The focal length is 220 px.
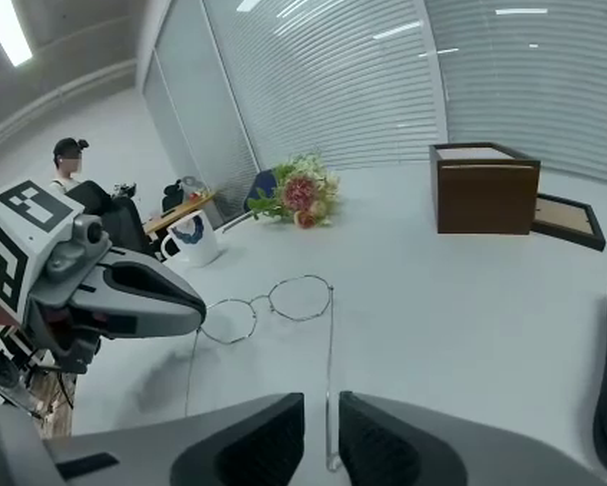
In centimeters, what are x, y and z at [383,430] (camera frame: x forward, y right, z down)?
(5.7, 2.9, 6.7)

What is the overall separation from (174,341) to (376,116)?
866 millimetres

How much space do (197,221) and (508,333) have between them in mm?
451

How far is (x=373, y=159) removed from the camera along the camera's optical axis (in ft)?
2.672

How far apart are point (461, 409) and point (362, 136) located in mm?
895

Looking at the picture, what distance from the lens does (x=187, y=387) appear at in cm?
16.3

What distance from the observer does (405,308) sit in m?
0.170

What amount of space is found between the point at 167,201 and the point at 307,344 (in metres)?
3.192

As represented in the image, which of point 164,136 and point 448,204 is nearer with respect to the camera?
point 448,204

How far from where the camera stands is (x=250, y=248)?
411 millimetres

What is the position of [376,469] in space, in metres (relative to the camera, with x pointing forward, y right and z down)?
(0.055, 0.029, 0.090)

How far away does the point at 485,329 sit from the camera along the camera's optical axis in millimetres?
123

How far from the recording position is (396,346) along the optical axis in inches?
5.54

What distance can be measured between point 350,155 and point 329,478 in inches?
37.93

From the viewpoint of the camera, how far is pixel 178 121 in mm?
1955

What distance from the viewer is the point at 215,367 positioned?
176 mm

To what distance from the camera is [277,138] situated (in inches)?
45.31

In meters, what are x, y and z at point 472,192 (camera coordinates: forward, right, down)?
(0.220, 0.199, -0.069)

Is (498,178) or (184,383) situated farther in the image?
(498,178)

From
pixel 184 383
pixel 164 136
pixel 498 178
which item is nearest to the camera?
pixel 184 383

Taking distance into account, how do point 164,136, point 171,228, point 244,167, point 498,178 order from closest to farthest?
point 498,178 < point 171,228 < point 244,167 < point 164,136

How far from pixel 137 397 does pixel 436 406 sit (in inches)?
11.04

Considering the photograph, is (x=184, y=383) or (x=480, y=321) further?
(x=184, y=383)
